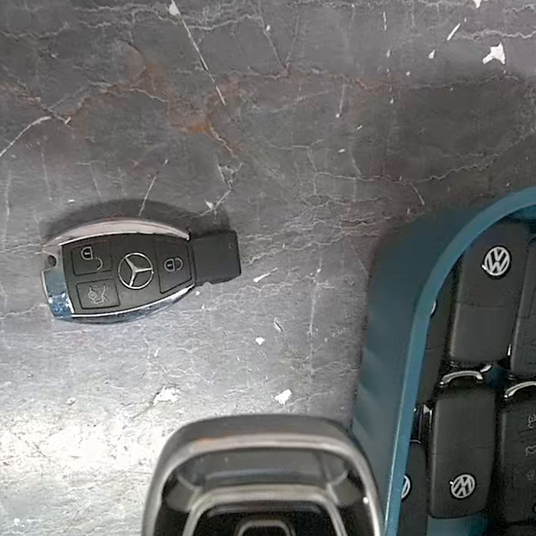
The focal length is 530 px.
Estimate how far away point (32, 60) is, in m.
0.190
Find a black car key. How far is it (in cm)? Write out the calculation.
Location: (121, 265)
Edges: (44, 279), (238, 255)
Span in pixels = √((238 - 44)² + (279 - 255)²) = 195 px
Real span ≈ 7.2 cm
Distance from the camera = focal length × real span / span in pixels = 530 × 7.2 / 195 = 19.6 cm
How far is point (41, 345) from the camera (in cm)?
21.0
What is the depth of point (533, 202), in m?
0.173
